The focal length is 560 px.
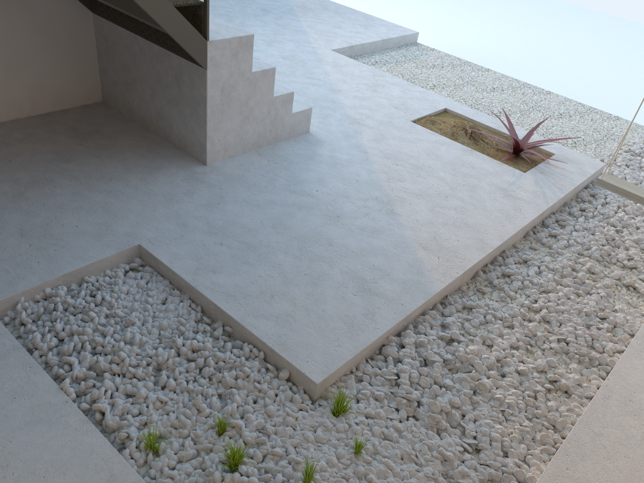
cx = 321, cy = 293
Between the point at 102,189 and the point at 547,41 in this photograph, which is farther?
the point at 547,41

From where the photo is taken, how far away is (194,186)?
3.21 meters

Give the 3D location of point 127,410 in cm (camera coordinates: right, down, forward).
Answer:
(-72, 43, 205)

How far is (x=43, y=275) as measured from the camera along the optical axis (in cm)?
246

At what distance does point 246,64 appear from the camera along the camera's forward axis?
324cm

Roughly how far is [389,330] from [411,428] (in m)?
0.49

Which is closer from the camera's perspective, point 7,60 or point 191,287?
point 191,287

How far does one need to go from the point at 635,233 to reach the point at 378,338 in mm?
2287

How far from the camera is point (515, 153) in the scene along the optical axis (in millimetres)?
4236

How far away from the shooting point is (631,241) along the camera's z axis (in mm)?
3576

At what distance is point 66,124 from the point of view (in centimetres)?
359

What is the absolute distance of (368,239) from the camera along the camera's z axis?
119 inches

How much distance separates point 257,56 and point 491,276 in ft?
10.9

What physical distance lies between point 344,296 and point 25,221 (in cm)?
162

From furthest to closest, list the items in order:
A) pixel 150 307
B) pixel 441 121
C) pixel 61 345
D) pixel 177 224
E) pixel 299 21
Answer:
pixel 299 21, pixel 441 121, pixel 177 224, pixel 150 307, pixel 61 345

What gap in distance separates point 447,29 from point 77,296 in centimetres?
957

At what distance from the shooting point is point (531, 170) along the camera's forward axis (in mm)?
4026

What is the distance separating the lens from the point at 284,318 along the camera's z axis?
2.46 metres

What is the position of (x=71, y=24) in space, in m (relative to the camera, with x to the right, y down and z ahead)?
(-1.58, -1.70, 3.51)

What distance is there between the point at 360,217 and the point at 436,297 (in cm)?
71

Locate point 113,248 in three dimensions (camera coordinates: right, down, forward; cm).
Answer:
(-100, -22, 267)

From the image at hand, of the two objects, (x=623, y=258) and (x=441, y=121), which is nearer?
(x=623, y=258)

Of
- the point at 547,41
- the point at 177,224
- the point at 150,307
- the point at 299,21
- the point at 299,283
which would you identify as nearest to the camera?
the point at 150,307
